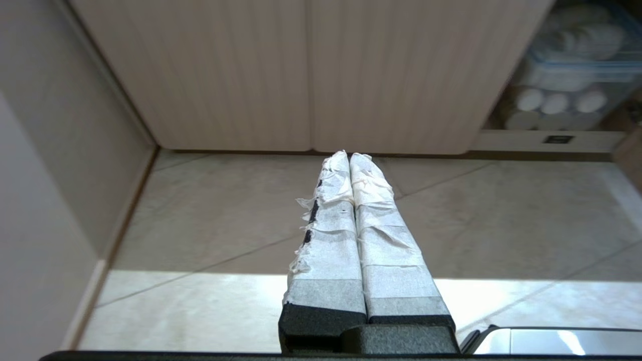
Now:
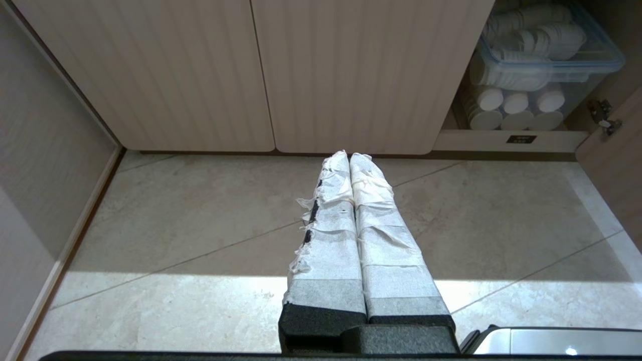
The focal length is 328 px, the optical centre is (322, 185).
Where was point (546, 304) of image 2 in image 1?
[591, 304]
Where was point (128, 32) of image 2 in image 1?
[180, 31]
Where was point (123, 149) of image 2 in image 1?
[158, 148]
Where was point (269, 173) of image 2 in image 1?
[304, 173]
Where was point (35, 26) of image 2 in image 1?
[90, 26]
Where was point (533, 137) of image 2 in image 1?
[570, 137]
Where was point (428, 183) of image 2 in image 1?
[463, 183]
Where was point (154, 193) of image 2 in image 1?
[191, 192]
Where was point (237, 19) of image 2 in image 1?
[292, 18]
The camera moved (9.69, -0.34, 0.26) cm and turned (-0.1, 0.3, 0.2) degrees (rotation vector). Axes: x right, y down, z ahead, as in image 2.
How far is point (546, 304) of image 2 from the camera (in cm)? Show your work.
Same point in image 1: (591, 304)
Lens distortion: small
Corrected for the turn = (591, 304) rotated by (0.1, -0.3, -0.2) degrees = (588, 302)
Parallax in x = 588 − 546 = 42 px
Pixels from centre = 588 − 322 = 266 px
Depth = (focal length × move right − pixels from centre × move ahead) / parallax = (328 × 9.69 − 266 × 0.26) / 42 = (3178.32 − 69.16) / 42 = 3109.16 / 42 = 74.0 cm
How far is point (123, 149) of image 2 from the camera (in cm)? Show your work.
Same point in image 1: (158, 148)
Lens distortion: small
Corrected for the turn = (158, 148) rotated by (0.1, -0.3, -0.2) degrees = (156, 148)
Parallax in x = 156 − 123 = 33 px
Pixels from centre = 156 − 322 = -166 px
Depth = (focal length × move right − pixels from centre × move ahead) / parallax = (328 × 9.69 − (-166) × 0.26) / 33 = (3178.32 − (-43.16)) / 33 = 3221.48 / 33 = 97.6 cm
